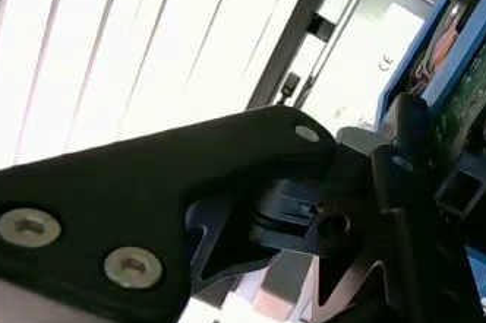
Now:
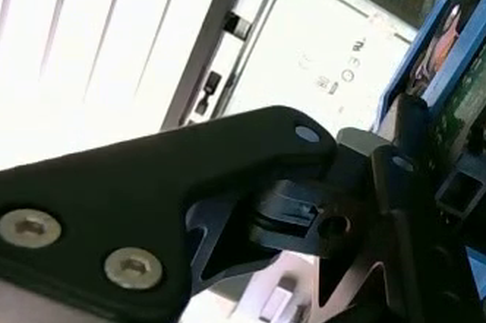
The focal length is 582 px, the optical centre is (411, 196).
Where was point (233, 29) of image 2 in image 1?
[316, 31]
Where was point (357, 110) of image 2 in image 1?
hidden
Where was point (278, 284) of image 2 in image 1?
hidden
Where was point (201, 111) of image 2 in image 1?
hidden
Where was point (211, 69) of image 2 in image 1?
[290, 70]
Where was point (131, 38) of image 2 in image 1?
[180, 39]
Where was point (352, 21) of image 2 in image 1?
hidden
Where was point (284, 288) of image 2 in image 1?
hidden
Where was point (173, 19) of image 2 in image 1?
[224, 20]
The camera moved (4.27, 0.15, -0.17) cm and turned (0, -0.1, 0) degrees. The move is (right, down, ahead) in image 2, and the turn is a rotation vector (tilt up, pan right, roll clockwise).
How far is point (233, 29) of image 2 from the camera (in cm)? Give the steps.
Match in image 1: (316, 31)
Lens distortion: small
Corrected for the turn = (316, 31) rotated by (0, 0.1, 0) degrees = (317, 31)
Parallax in x = 317 - 233 = 84 px
Pixels from centre = 317 - 411 = -94 px
Depth = (focal length * move right - pixels from centre * move ahead) / parallax = (582 * 4.27 - (-94) * (-0.17)) / 84 = (2485.14 - 15.98) / 84 = 2469.16 / 84 = 29.4 cm
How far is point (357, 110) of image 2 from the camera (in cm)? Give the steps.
Match in image 1: hidden, so can't triangulate
Estimated depth: about 32.0 cm
